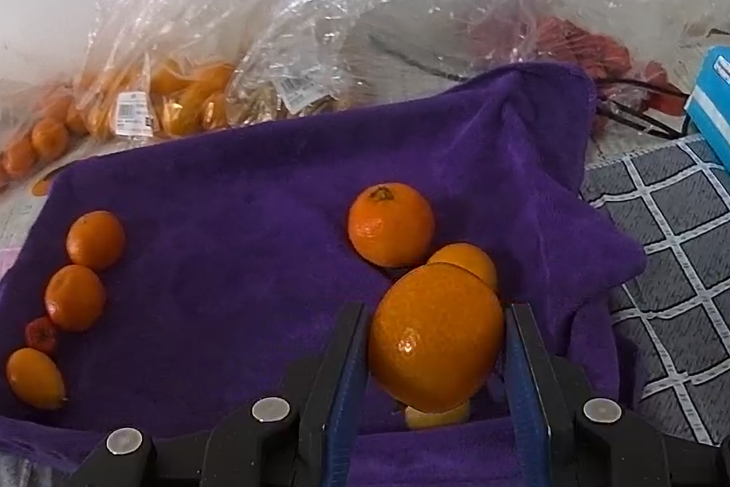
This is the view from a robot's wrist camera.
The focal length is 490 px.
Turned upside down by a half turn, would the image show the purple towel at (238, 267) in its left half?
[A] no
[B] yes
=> A
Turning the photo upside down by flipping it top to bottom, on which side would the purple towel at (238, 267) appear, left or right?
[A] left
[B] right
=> A
